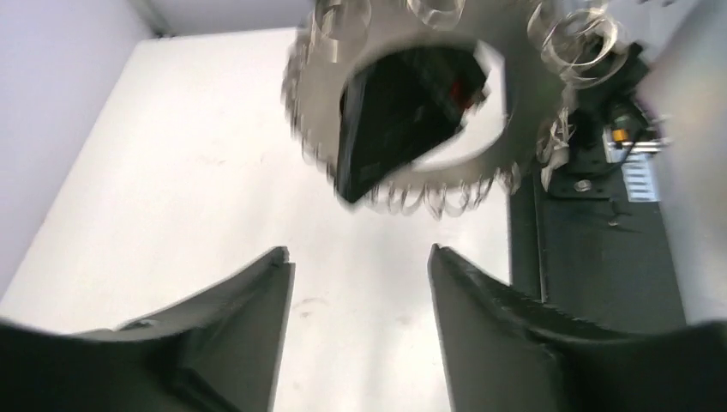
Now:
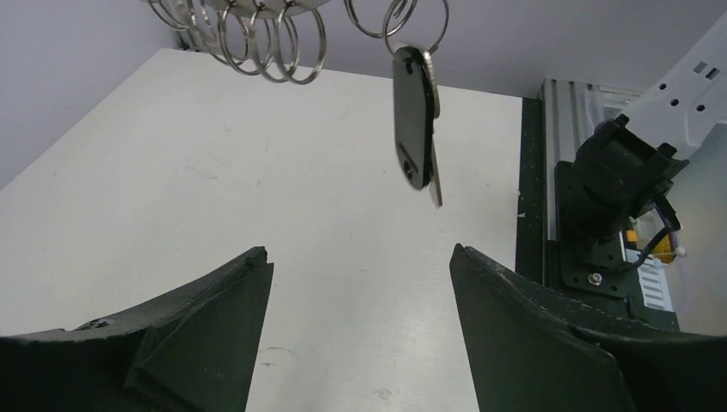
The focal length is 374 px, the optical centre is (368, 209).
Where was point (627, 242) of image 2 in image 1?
[613, 142]
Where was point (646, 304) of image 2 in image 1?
[631, 199]
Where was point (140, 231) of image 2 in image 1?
[173, 224]
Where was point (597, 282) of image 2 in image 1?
[583, 189]
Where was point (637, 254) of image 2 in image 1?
[620, 153]
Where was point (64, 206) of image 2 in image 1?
[105, 216]
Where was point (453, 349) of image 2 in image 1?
hidden
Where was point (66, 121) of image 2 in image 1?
[80, 138]
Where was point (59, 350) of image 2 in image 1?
on the gripper
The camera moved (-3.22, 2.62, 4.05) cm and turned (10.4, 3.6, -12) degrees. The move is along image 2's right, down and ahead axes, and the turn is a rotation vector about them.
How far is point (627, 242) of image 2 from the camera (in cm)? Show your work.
Match in image 1: (613, 142)
Lens distortion: small
With the camera's turn undone = (613, 142) rotated by (-10.4, -3.6, 12) degrees = (581, 259)
Disparity in x = 581 - 627 = -46 px
Pixels from centre = 581 - 368 = 213 px
Depth = (focal length · move right - pixels from centre · move ahead) / disparity = (374 · (-3.22) - 213 · 4.05) / (-46) = (-1204.28 - 862.65) / (-46) = -2066.93 / (-46) = 44.9 cm
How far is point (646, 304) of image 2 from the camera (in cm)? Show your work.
Match in image 1: (631, 199)
Lens distortion: small
With the camera's turn undone = (631, 199) rotated by (-10.4, -3.6, 12) degrees = (593, 318)
Disparity in x = 593 - 646 = -53 px
Pixels from centre = 593 - 368 = 225 px
Depth = (focal length · move right - pixels from centre · move ahead) / disparity = (374 · (-3.22) - 225 · 4.05) / (-53) = (-1204.28 - 911.25) / (-53) = -2115.53 / (-53) = 39.9 cm
